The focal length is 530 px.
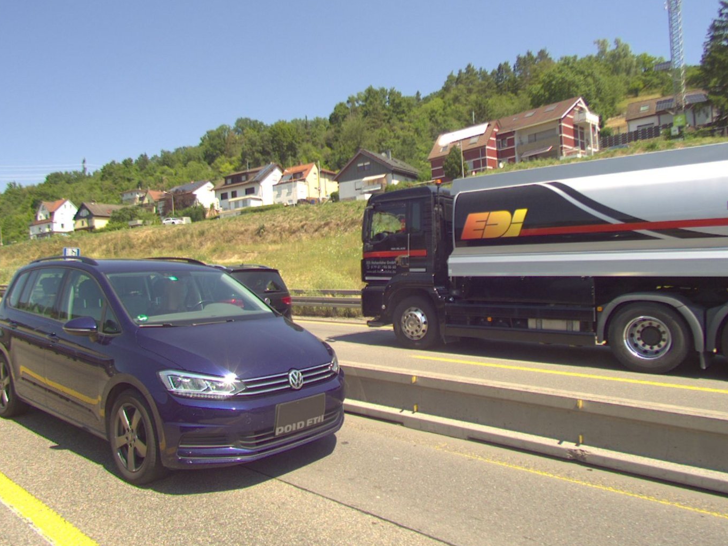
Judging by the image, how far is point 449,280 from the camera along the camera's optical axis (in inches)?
376

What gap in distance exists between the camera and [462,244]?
9.43 meters

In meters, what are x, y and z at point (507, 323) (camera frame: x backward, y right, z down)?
(-8.91, 2.37, 0.81)

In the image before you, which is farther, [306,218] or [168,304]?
[306,218]

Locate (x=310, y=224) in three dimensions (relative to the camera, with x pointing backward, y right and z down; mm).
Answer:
(-62867, -6362, -5651)

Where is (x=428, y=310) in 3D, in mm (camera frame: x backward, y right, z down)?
(-9787, 1176, 665)

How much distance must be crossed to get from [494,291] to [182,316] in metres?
5.68

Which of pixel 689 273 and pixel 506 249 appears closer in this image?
pixel 689 273

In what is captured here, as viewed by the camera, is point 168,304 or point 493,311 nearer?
point 168,304

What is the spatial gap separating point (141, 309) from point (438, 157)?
7241cm

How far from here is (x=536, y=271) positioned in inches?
334

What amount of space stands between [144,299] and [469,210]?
565cm

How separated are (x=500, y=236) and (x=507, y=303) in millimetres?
1092

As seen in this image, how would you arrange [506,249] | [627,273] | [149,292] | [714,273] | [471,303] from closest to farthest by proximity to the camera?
1. [149,292]
2. [714,273]
3. [627,273]
4. [506,249]
5. [471,303]

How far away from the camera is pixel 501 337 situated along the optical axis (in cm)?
907

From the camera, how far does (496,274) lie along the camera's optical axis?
8.87 meters

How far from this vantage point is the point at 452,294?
10.2 metres

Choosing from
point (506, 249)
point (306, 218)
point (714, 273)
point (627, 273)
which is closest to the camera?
point (714, 273)

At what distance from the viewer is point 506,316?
8.85m

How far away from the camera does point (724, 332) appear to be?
719 cm

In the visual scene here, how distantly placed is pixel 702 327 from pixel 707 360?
0.42 m

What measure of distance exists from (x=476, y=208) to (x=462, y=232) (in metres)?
0.48

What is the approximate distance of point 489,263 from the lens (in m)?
9.01
